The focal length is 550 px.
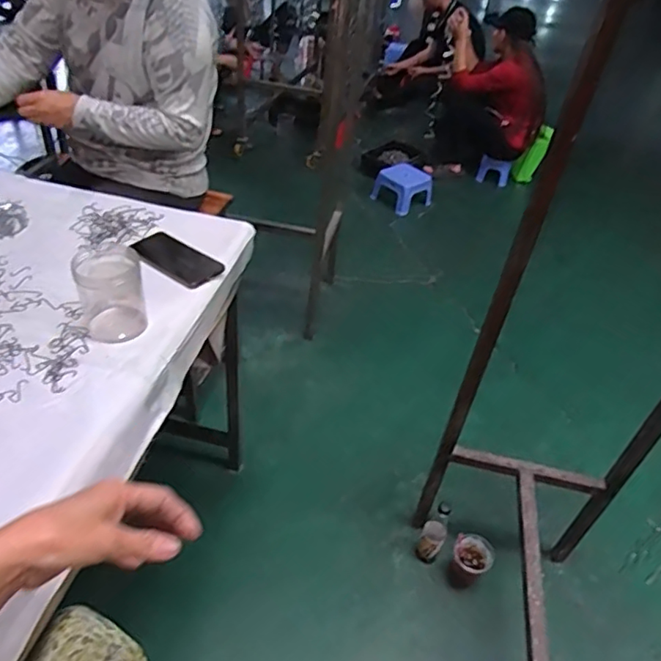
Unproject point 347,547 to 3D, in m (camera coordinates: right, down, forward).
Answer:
(0.046, 0.581, 1.475)

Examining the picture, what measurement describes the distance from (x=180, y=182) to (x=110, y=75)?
0.265m

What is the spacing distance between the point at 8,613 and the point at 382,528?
3.674 ft

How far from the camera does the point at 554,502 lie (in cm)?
160.0

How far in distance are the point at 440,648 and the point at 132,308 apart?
3.409 feet

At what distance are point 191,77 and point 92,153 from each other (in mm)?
314

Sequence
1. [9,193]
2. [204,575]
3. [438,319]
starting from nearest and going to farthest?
[9,193]
[204,575]
[438,319]

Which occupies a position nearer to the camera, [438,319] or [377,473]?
[377,473]

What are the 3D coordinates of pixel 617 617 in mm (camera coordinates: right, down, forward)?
(712, 712, 1370)

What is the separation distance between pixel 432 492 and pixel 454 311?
3.451 ft

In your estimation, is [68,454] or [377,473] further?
[377,473]

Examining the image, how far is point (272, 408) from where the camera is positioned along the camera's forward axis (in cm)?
182.6

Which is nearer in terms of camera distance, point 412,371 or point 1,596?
point 1,596

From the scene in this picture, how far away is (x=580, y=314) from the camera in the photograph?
237.4 centimetres

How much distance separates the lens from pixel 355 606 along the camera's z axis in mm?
1361

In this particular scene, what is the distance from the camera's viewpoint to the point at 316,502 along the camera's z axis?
1564mm

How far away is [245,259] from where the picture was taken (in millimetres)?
1084

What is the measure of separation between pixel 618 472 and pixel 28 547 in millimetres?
1219

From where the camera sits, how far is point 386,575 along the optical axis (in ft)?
4.656

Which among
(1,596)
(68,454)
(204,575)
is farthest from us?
(204,575)

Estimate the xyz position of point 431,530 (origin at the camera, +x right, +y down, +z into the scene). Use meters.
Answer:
(0.259, 0.509, 1.407)

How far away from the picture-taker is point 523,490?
3.987ft

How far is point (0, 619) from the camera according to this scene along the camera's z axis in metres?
0.530
